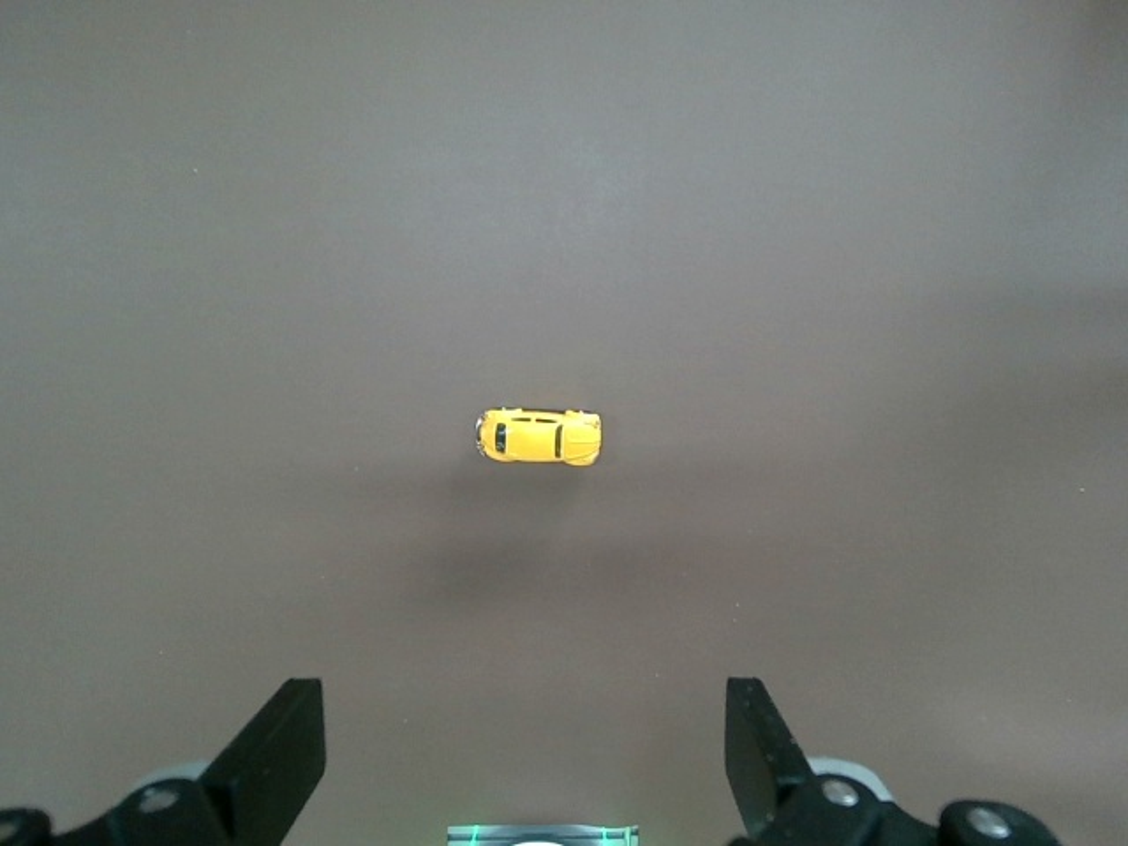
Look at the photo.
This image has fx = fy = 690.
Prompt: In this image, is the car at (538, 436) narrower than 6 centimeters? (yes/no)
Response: yes

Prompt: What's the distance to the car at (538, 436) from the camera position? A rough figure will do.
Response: 23 inches

